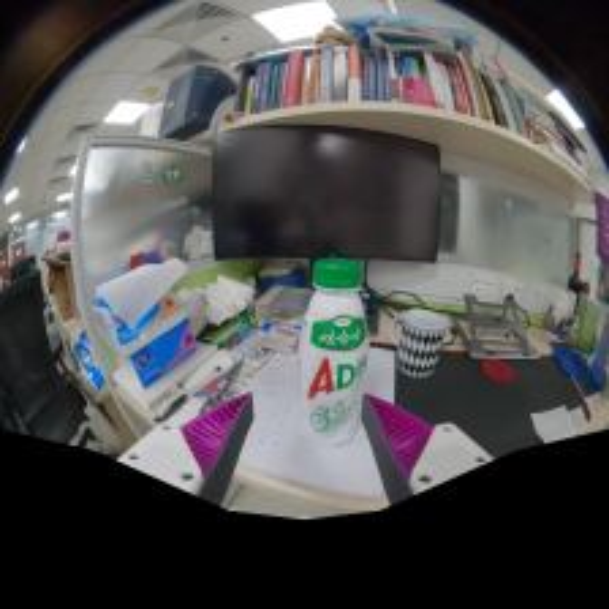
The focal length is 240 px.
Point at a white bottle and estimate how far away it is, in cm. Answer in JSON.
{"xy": [335, 338], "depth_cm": 18.4}
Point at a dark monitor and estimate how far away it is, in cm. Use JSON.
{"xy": [278, 191], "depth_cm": 48.4}
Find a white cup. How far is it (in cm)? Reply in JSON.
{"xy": [420, 341], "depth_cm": 33.7}
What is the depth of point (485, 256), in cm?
54.2
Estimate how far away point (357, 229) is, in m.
0.52
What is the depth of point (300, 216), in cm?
50.5
